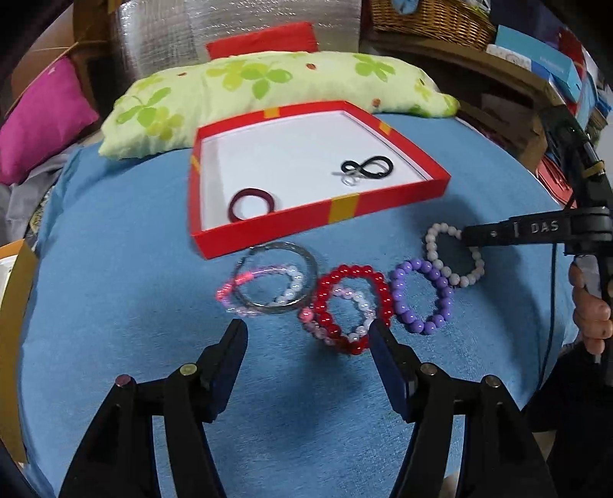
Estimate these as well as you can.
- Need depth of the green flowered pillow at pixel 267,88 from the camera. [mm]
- Approx. 318 mm.
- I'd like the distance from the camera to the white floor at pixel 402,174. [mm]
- Approx. 252 mm.
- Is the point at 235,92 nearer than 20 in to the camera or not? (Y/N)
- Y.
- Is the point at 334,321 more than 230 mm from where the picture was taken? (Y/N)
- N.
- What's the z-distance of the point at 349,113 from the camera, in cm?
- Approx. 35.4 cm.
